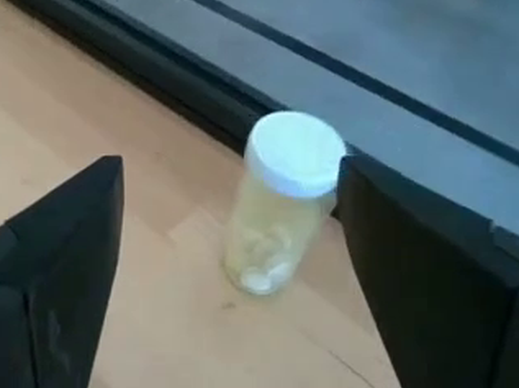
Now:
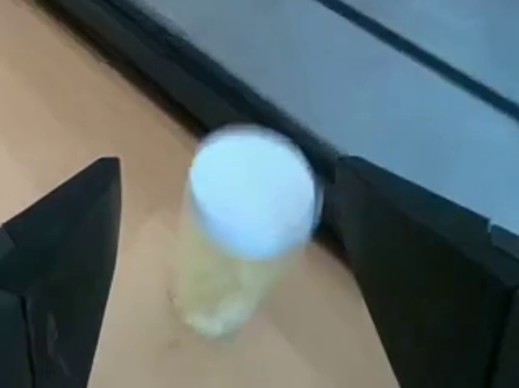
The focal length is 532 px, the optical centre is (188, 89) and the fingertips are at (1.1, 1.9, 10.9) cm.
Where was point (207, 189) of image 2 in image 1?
[265, 154]
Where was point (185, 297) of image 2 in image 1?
[236, 263]
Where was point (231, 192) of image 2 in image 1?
[286, 154]
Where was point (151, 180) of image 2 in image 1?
[192, 183]
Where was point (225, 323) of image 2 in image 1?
[272, 282]
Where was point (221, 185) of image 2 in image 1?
[279, 152]
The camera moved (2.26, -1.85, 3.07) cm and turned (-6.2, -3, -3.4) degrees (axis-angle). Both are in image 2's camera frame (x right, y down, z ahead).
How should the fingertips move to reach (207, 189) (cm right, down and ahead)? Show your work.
Match in image 1: (265, 154)
Lens distortion: small
Corrected for the turn = (265, 154) rotated by (6.2, 3, 3.4) degrees = (291, 102)
Parallax in y = 102 - 189 = -87 px
Pixels from centre = 102 - 89 = 13 px
Depth = (focal length * move down - pixels from centre * move ahead) / parallax = (532 * (-1.85) - 13 * 3.07) / (-87) = (-984.2 - 39.91) / (-87) = -1024.11 / (-87) = 11.8 cm
Right of the camera = (x - centre x) * depth / focal length = (207 - 188) * 11.8 / 532 = 0.4 cm
Down from the camera = (y - centre y) * depth / focal length = (189 - 89) * 11.8 / 532 = 2.2 cm
From the fingertips = (right, down, depth) - fingertips = (0.4, 2.2, 11.8) - (1.1, 1.9, 10.9) = (-0.7, 0.3, 0.9) cm
Between the fingers? maybe
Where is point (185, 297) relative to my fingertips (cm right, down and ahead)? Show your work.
Match in image 1: (236, 263)
Lens distortion: small
Corrected for the turn = (236, 263) rotated by (6.2, 3, 3.4) degrees = (254, 205)
Parallax in y = 205 - 297 = -92 px
Pixels from centre = 205 - 89 = 116 px
Depth = (focal length * move down - pixels from centre * move ahead) / parallax = (532 * (-1.85) - 116 * 3.07) / (-92) = (-984.2 - 356.12) / (-92) = -1340.32 / (-92) = 14.6 cm
Right of the camera = (x - centre x) * depth / focal length = (185 - 188) * 14.6 / 532 = -0.1 cm
Down from the camera = (y - centre y) * depth / focal length = (297 - 89) * 14.6 / 532 = 5.7 cm
From the fingertips = (right, down, depth) - fingertips = (-0.1, 5.7, 14.6) - (1.1, 1.9, 10.9) = (-1.2, 3.8, 3.7) cm
Between the fingers? no
